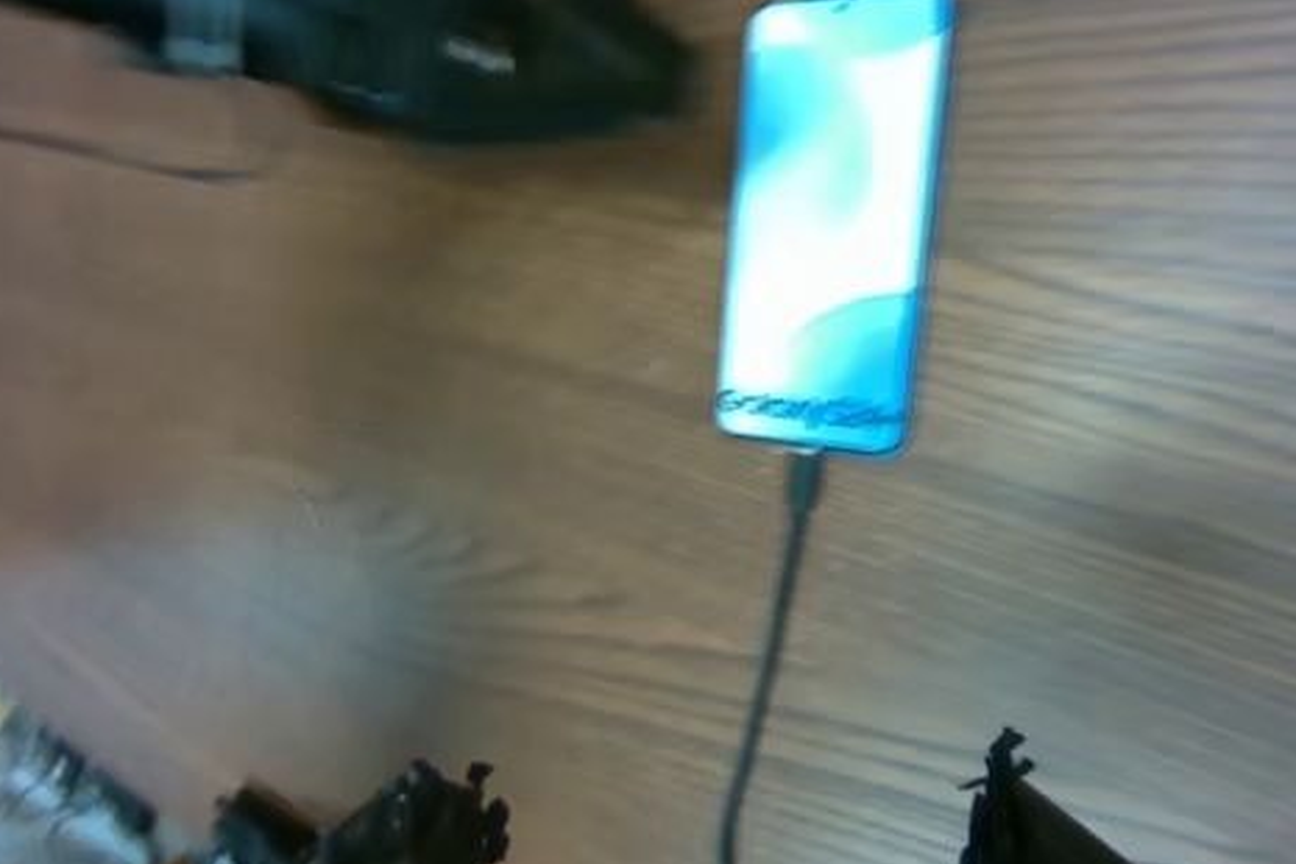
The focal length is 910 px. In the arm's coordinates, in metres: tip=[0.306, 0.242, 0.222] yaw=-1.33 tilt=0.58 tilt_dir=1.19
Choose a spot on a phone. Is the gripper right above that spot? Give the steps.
Phone: pixel (845, 51)
Spot straight below the gripper: (1063, 531)
Offset right in the image ≈ -0.076 m
Offset up in the image ≈ 0.163 m
Image right, in the arm's axes = (cos(yaw), sin(yaw)) = (cos(-1.33), sin(-1.33)) = (0.238, -0.971)
Image up, in the arm's axes = (-sin(yaw), cos(yaw)) = (0.971, 0.238)
Move = offset right · image right + offset up · image up = -0.076 · (0.238, -0.971) + 0.163 · (0.971, 0.238) = (0.140, 0.113) m
Target = tip + move = (0.306, 0.242) + (0.140, 0.113) = (0.446, 0.355) m
Distance to move = √(0.140² + 0.113²) = 0.180 m
Lined up (within 0.02 m)? 0.180 ≥ 0.02, so no
